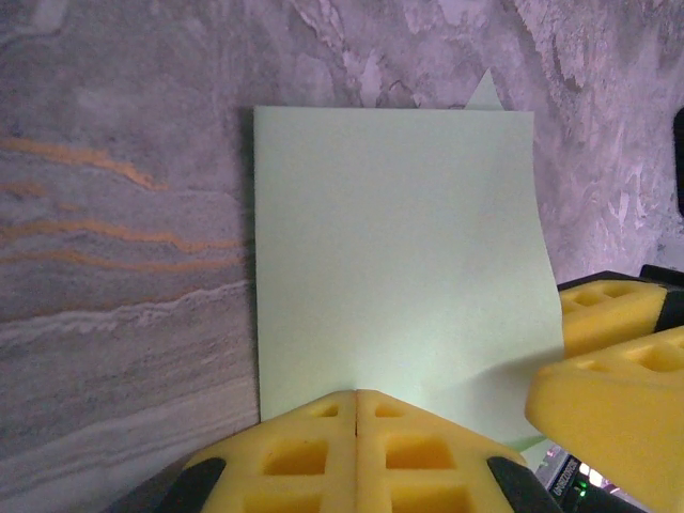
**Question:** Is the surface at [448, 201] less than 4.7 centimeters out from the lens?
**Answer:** No.

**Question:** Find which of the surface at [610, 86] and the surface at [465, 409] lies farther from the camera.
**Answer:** The surface at [610, 86].

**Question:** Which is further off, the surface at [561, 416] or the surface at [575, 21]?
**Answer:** The surface at [575, 21].

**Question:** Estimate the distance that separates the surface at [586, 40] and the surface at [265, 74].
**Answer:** 14.2 centimeters.

